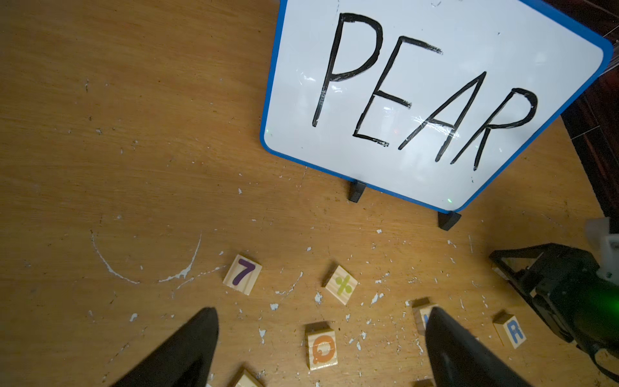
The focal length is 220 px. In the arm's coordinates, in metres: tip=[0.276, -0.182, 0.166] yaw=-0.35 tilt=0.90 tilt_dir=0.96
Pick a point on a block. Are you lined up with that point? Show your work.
Block: at (243, 272)
Spot straight below the gripper: (268, 300)
Gap right in the image ≈ -0.029 m
Gap up in the image ≈ 0.026 m
Image right, in the arm's axes = (cos(yaw), sin(yaw)) = (cos(-0.35), sin(-0.35)) = (0.939, -0.343)
Image up, in the arm's axes = (-sin(yaw), cos(yaw)) = (0.343, 0.939)
Move = gap right × image right + gap up × image up = -0.029 × (0.939, -0.343) + 0.026 × (0.343, 0.939) = (-0.018, 0.034) m
New position = tip + move = (0.276, -0.182) + (-0.018, 0.034) = (0.258, -0.148) m
Distance to move = √((-0.018)² + 0.034²) = 0.038 m
Lined up (within 0.02 m)? 0.038 ≥ 0.02, so no
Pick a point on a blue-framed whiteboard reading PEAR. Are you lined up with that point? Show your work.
Blue-framed whiteboard reading PEAR: at (413, 92)
Spot straight below the gripper: (268, 300)
Gap right in the image ≈ 0.118 m
Gap up in the image ≈ 0.187 m
Image right, in the arm's axes = (cos(yaw), sin(yaw)) = (cos(-0.35), sin(-0.35)) = (0.939, -0.343)
Image up, in the arm's axes = (-sin(yaw), cos(yaw)) = (0.343, 0.939)
Move = gap right × image right + gap up × image up = 0.118 × (0.939, -0.343) + 0.187 × (0.343, 0.939) = (0.175, 0.135) m
New position = tip + move = (0.276, -0.182) + (0.175, 0.135) = (0.451, -0.047) m
Distance to move = √(0.175² + 0.135²) = 0.221 m
Lined up (within 0.02 m)? 0.221 ≥ 0.02, so no
